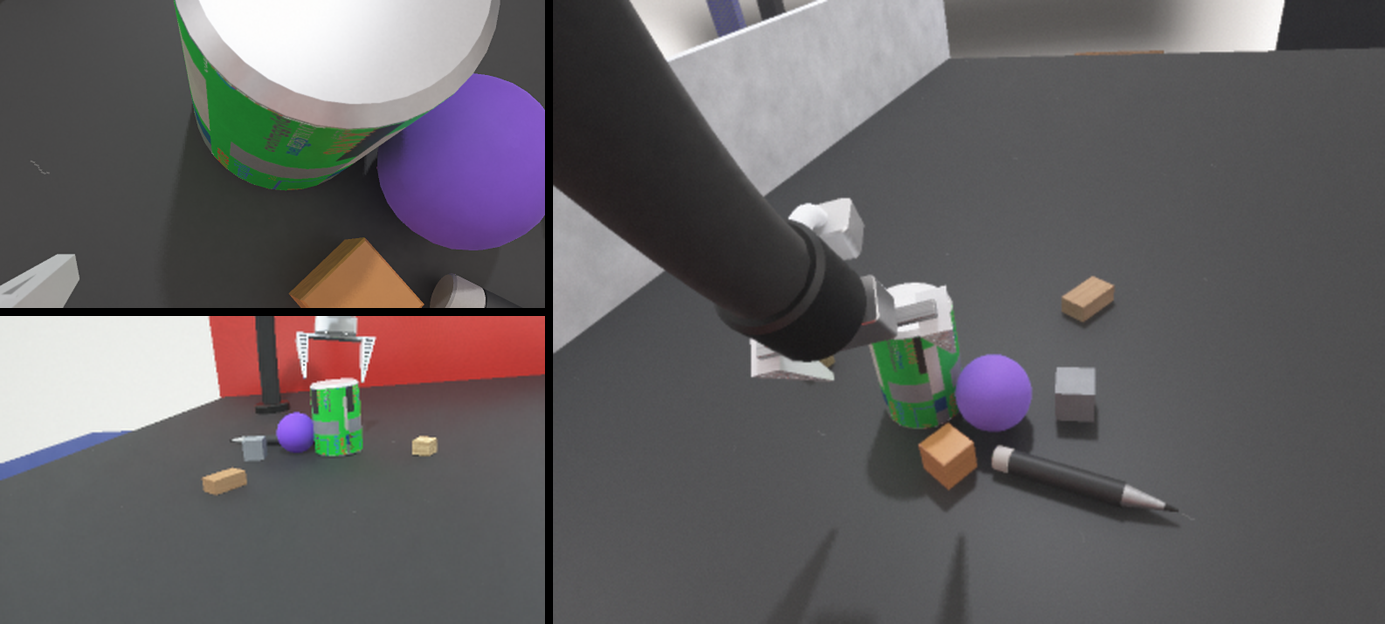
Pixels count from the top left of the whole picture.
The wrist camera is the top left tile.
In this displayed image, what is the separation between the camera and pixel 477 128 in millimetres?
151

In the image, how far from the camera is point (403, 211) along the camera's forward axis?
0.562ft

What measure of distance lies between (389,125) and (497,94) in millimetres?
73

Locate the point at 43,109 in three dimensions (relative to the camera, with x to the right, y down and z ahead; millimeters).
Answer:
(-89, -17, 201)

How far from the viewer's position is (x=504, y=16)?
231 millimetres

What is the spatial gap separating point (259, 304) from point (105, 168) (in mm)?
80

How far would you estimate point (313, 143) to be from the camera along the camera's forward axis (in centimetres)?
11.6

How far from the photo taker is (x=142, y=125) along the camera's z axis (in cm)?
20.4

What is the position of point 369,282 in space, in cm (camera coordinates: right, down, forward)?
(3.3, 4.4, 17.0)

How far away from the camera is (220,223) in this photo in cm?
19.9

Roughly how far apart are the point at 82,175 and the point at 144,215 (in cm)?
2.8

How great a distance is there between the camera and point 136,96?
206 millimetres

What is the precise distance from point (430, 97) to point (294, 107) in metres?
0.03

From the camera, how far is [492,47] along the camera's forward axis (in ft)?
0.74
